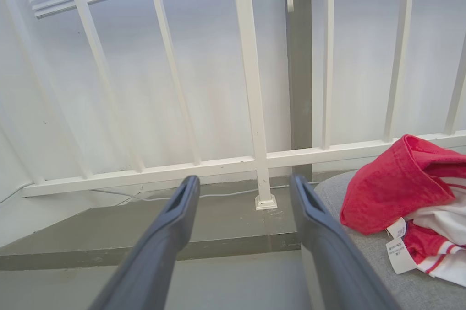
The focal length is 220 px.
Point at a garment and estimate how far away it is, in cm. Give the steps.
Location: (458, 192)
Edge pixels: (428, 273), (454, 151)
Apparent size = sqrt((454 - 428)^2 + (273 - 151)^2) = 125 px
True size: about 12.4 cm
Depth = focal length * true size / apparent size = 220 * 12.4 / 125 = 21.8 cm
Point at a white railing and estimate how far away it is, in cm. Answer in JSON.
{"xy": [452, 138], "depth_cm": 64.8}
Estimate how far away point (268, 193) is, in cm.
76.2
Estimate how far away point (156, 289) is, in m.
0.064
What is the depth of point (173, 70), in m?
0.601
